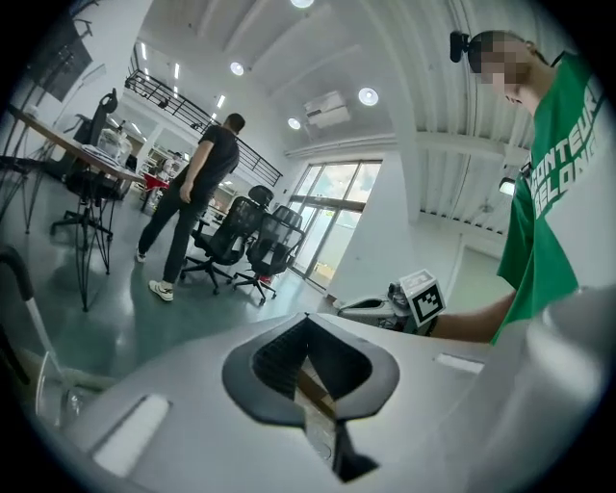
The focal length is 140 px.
When the point at (261, 248) and the point at (291, 123) are compared by camera distance, the farther is the point at (291, 123).
The camera sees the point at (223, 186) at a depth of 6.7 m.
Between the point at (317, 270) and the point at (408, 246), the nearer to the camera turns out to be the point at (408, 246).
Of the point at (414, 294) and the point at (286, 129), the lower depth value goes to the point at (414, 294).
The straight-line distance between the point at (223, 186) and the point at (291, 123) is 4.5 m.
The 3D distance between the point at (286, 129) and the point at (317, 270) comes to 6.0 m.
